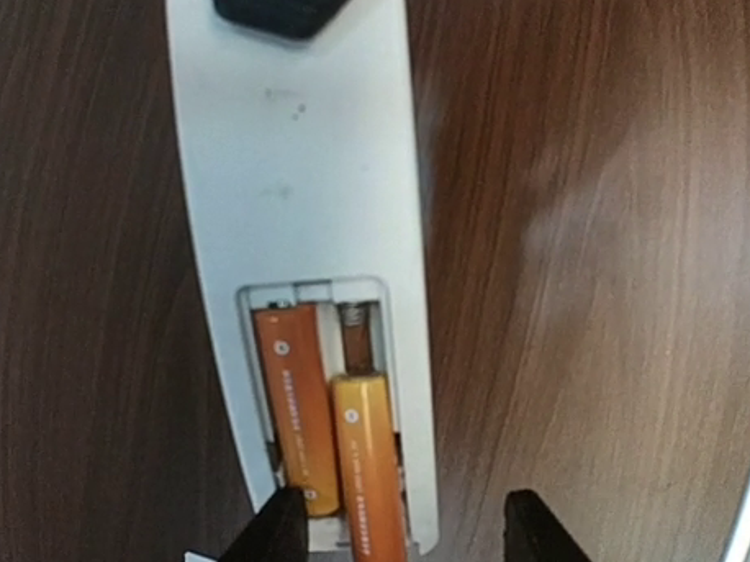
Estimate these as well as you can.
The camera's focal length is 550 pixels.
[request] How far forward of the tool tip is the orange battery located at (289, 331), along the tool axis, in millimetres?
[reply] 8
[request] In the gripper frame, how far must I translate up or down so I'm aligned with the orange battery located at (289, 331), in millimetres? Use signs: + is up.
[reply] 37
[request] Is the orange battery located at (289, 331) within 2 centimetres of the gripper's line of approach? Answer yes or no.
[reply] no
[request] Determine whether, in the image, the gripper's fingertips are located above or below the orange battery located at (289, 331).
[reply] below
